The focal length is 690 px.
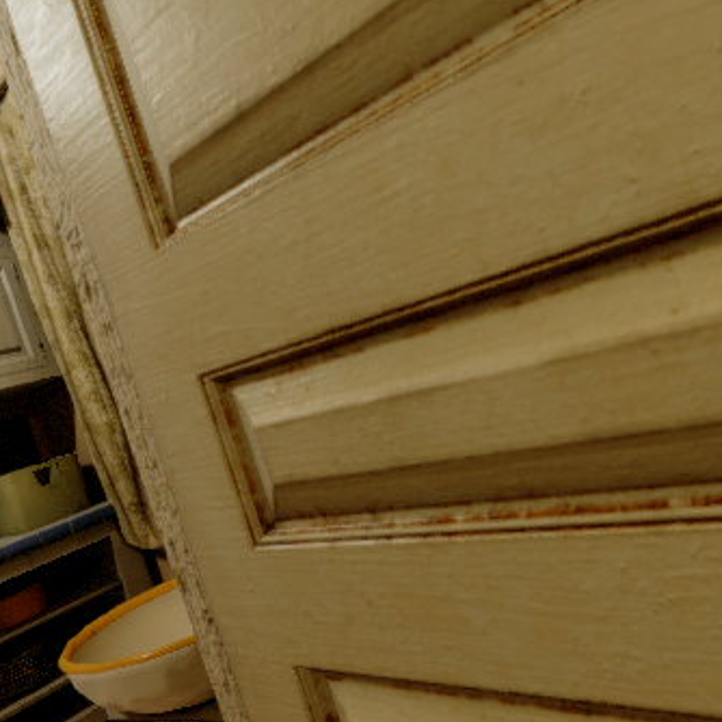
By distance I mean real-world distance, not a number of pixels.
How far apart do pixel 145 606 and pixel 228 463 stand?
1.68 meters

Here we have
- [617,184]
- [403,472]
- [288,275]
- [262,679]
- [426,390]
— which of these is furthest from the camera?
[262,679]

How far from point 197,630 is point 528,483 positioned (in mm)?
678

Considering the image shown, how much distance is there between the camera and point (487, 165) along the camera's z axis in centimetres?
52

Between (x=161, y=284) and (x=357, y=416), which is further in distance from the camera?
(x=161, y=284)

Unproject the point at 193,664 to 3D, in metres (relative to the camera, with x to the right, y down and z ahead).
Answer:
(-0.39, 0.73, 1.74)

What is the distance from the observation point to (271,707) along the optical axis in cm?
91

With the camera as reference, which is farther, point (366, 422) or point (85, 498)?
point (85, 498)

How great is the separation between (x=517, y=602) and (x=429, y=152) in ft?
1.27

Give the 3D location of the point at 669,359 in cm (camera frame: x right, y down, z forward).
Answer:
(21, 0, 45)

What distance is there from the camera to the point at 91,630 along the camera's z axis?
7.10 ft

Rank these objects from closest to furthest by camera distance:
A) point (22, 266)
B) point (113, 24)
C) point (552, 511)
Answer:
point (552, 511)
point (113, 24)
point (22, 266)

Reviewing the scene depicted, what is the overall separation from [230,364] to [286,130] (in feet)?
0.86

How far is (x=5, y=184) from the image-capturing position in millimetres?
2803

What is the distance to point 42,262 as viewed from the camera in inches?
108

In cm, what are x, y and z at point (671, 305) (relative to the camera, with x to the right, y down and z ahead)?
(21, -4, 45)

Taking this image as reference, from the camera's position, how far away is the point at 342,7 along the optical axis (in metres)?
0.58

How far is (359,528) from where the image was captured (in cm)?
73

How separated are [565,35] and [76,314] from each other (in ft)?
7.77

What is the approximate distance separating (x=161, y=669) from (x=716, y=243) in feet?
5.54

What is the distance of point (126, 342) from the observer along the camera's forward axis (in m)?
0.94

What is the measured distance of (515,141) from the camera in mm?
494
